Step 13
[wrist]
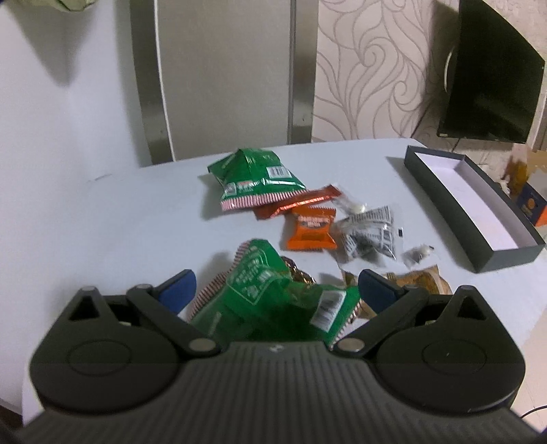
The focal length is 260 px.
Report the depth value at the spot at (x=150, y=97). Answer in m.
around 0.433 m
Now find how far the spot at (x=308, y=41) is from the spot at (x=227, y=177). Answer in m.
around 0.357 m
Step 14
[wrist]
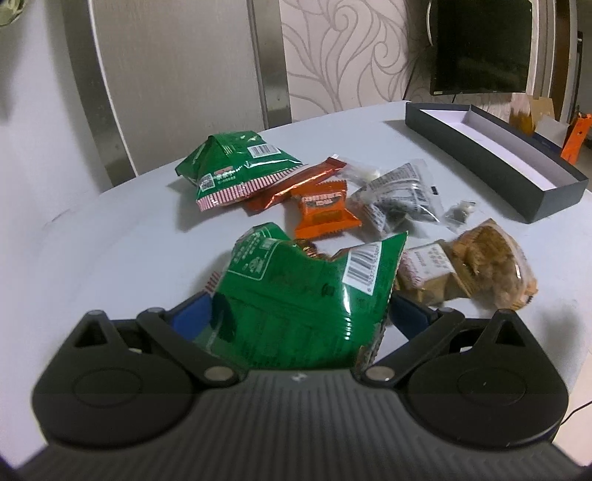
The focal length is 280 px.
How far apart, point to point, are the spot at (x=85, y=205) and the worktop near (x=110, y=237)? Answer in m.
around 0.141 m
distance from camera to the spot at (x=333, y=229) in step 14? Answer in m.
around 0.226 m
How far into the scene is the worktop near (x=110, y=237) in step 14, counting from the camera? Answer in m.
around 0.263 m
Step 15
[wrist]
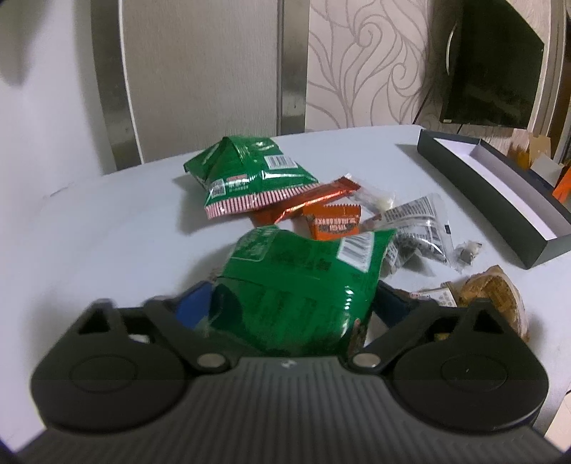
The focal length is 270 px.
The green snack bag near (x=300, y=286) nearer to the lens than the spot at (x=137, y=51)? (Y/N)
Y
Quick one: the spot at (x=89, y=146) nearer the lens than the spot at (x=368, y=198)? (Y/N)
N
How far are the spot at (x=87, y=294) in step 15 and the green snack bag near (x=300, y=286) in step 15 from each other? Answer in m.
around 0.192 m
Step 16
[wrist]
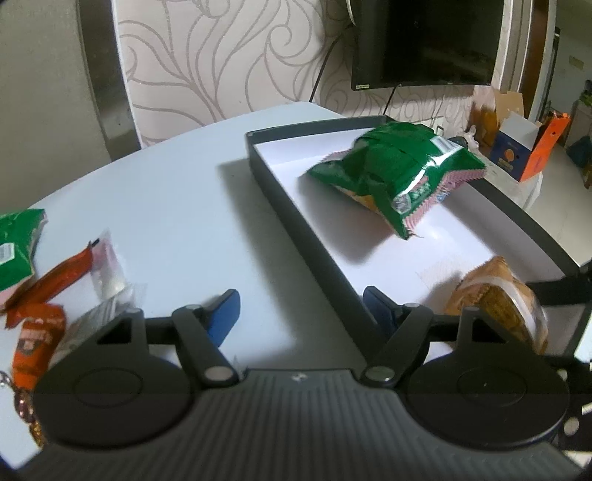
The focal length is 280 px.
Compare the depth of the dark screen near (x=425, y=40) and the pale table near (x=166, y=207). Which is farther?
the dark screen
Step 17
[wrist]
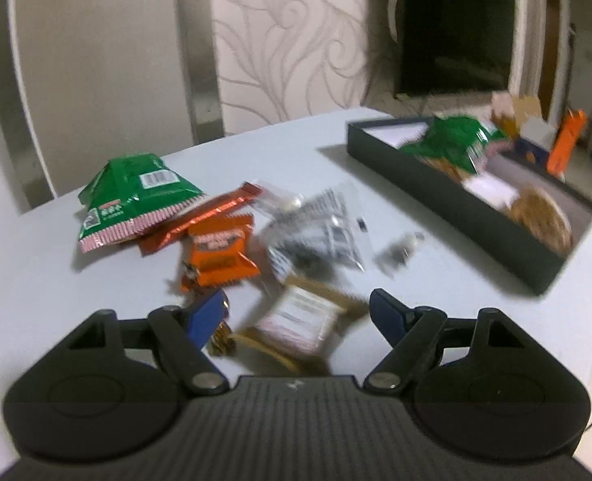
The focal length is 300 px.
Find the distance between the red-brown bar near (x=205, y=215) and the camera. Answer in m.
around 0.255 m
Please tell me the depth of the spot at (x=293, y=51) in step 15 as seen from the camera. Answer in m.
around 0.411 m
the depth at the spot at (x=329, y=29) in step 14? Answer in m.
around 0.503 m
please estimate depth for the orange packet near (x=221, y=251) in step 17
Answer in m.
around 0.203 m
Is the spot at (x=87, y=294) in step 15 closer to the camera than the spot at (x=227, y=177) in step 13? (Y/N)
Y
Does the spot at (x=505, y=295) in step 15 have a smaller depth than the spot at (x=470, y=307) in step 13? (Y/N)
N
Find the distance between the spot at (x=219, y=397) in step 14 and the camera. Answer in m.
around 0.052 m
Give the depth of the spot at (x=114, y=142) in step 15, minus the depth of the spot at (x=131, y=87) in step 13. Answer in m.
-0.068 m
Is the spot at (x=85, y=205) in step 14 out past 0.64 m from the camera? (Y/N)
N
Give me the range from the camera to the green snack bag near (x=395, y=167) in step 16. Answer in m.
around 0.174 m
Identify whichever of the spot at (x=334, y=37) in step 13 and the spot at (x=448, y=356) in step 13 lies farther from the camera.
the spot at (x=334, y=37) in step 13
